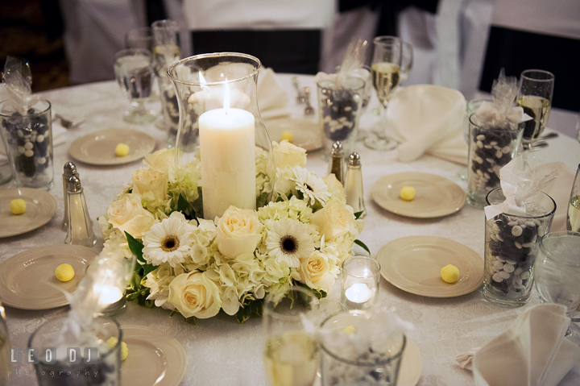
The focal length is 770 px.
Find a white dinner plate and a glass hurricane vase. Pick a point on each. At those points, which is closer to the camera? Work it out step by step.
White dinner plate: pixel (428, 265), depth: about 113.3 cm
Glass hurricane vase: pixel (224, 130), depth: about 100.7 cm
Compare the depths: 100.7 < 113.3
Closer to the camera: glass hurricane vase
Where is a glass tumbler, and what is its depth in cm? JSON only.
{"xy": [514, 248], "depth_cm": 102.1}
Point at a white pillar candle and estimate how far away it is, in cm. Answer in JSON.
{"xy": [227, 160], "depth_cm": 102.5}
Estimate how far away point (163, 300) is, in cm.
100.6
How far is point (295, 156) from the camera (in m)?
1.20
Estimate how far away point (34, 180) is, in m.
1.35
